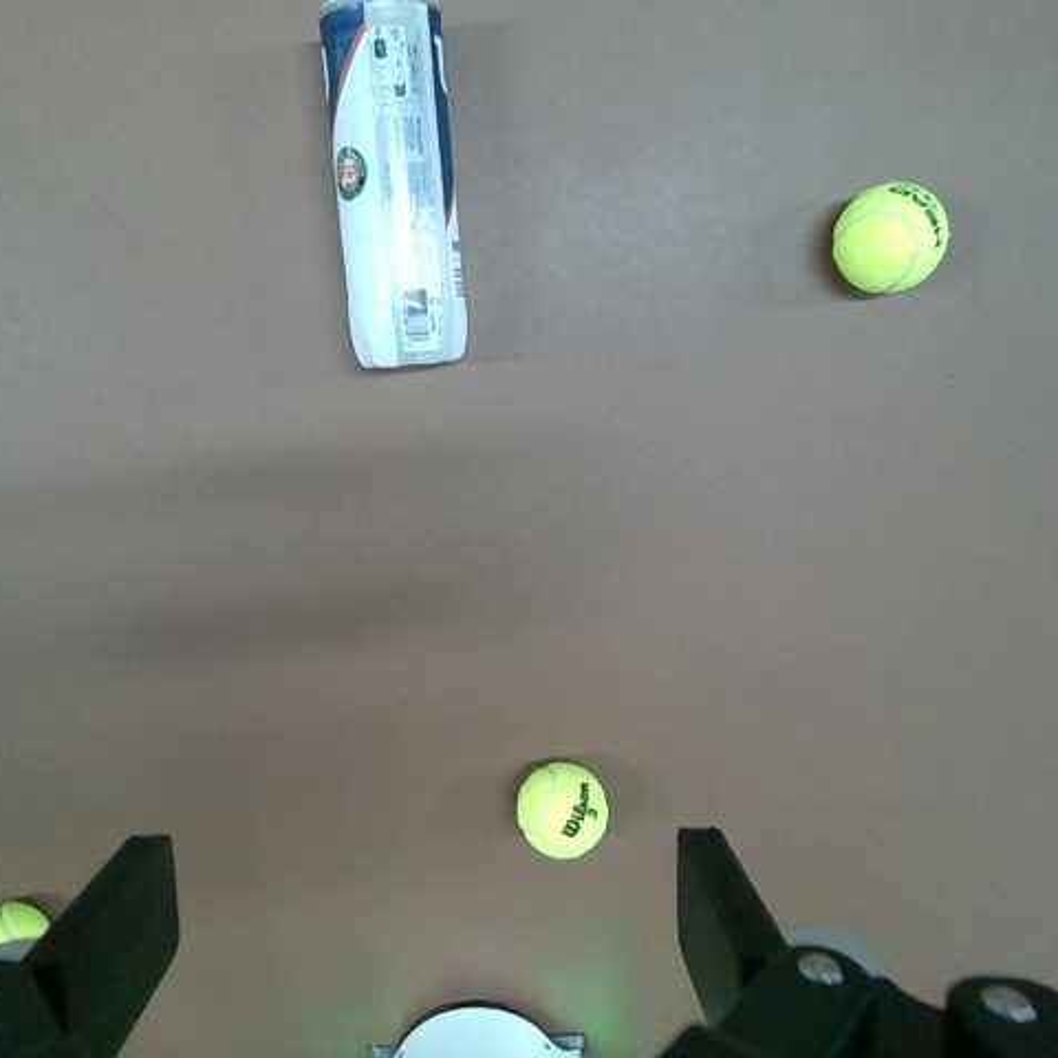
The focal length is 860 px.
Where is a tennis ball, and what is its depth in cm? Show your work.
Pixel: (891, 230)
Edge pixels: (834, 236), (948, 236)
Span in the image = 948 - 834 = 114 px
Real span ≈ 6.7 cm
Distance from the camera = focal length × real span / span in the image = 860 × 6.7 / 114 = 50.5 cm
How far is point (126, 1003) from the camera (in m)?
0.127
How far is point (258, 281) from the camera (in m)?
0.590
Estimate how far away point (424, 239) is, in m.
0.502
